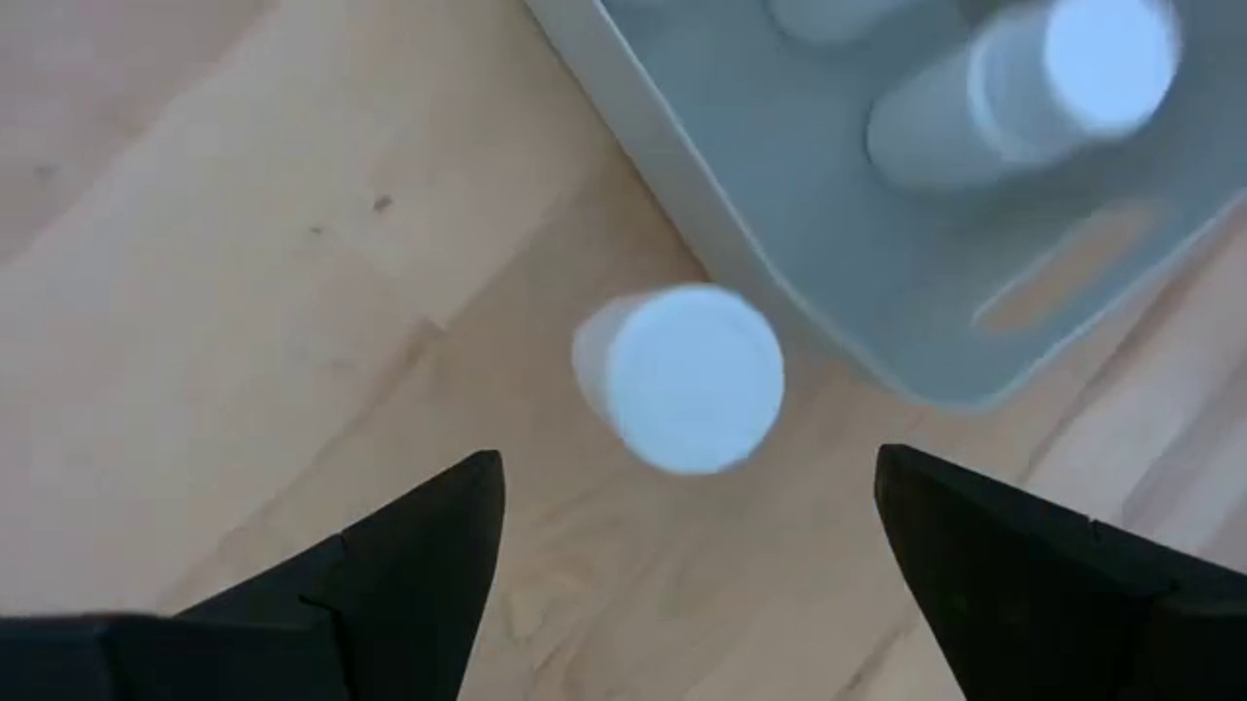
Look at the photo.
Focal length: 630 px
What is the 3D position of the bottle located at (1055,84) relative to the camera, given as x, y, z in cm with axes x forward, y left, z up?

14.5, -9.9, 6.4

